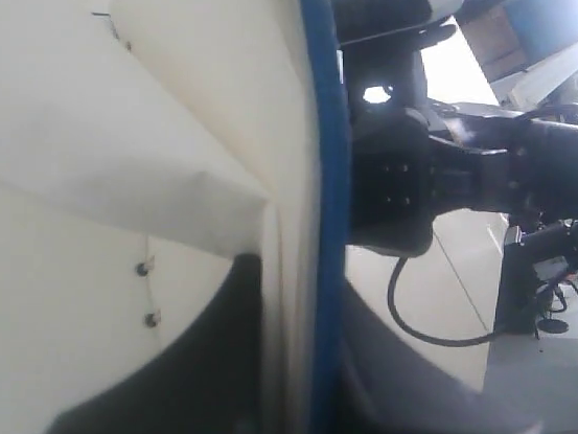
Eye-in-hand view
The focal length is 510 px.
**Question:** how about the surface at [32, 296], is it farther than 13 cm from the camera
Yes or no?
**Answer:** Yes

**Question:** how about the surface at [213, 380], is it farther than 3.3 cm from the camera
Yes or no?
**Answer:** Yes

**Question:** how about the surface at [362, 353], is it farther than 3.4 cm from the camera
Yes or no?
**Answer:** Yes

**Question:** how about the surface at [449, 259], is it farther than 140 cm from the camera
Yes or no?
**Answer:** No

